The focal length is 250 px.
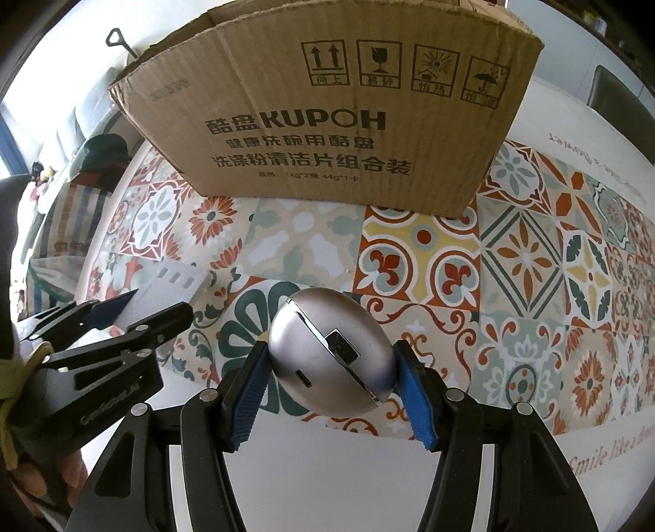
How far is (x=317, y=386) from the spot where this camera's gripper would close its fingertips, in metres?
0.032

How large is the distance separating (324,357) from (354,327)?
0.055ft

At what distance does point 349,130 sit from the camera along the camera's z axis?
0.113 meters

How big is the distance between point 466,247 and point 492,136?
0.304 feet

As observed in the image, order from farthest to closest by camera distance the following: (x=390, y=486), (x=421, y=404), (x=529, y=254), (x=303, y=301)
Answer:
(x=529, y=254)
(x=390, y=486)
(x=303, y=301)
(x=421, y=404)

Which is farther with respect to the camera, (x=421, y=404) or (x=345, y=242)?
(x=345, y=242)

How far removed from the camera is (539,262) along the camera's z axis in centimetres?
15.4

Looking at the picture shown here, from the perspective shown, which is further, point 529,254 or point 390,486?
point 529,254

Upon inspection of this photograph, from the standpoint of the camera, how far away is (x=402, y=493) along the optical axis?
0.405ft

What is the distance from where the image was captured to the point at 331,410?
10.2cm

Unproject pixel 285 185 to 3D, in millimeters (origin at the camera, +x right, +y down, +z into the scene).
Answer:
(-35, -71, 176)

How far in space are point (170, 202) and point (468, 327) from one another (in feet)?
0.986

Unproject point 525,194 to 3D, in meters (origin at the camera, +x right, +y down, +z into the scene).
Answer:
(0.179, -0.081, 0.172)

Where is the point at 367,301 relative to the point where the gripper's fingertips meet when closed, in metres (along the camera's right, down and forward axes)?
(0.023, -0.024, 0.037)

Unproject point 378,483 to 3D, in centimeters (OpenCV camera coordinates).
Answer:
(3.2, 13.6, 12.8)

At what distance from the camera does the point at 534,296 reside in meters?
0.148

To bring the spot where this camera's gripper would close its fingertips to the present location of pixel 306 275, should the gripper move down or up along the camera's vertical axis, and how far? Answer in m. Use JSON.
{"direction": "up", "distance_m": 0.041}

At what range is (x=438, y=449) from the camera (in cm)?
6.1

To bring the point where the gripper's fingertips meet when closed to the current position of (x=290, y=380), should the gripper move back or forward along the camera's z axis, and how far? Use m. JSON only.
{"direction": "back", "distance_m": 0.026}

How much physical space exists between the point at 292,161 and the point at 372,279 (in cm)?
9.5

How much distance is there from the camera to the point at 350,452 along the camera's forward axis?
0.453 ft

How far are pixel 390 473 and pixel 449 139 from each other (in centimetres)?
20.2

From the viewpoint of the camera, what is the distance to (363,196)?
0.173 metres

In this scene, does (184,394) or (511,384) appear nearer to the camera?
(511,384)

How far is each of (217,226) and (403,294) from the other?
163 mm

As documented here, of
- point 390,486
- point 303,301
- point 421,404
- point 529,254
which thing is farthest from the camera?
point 529,254

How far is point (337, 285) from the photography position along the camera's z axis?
6.77 inches
